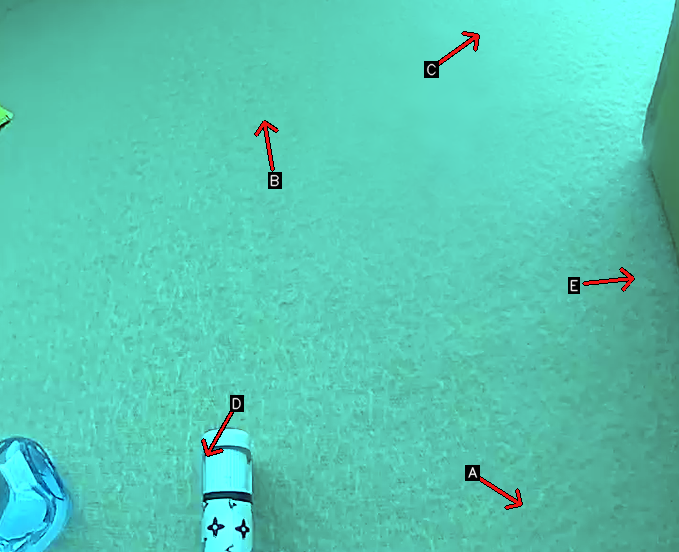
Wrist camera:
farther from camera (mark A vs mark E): Mark E
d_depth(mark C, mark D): 8.0 centimetres
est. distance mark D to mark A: 6.8 centimetres
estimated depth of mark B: 18.3 centimetres
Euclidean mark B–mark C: 8.3 centimetres
